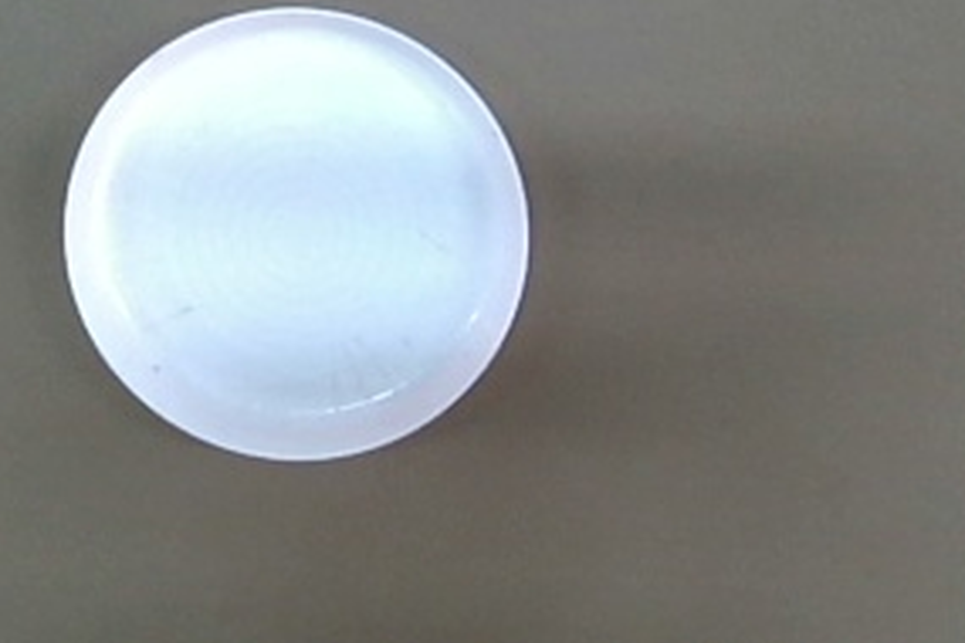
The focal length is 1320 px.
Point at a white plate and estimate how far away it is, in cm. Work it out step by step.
Position in the image: (296, 197)
Endpoints: (66, 235), (526, 235)
Span in pixels = 526 − 66 = 460 px
Physical span ≈ 18.5 cm
Distance from the camera = focal length × physical span ÷ span in pixels = 1320 × 18.5 ÷ 460 = 53.1 cm
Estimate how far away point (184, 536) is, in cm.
57.0
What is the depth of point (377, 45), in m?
0.520
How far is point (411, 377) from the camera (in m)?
0.554
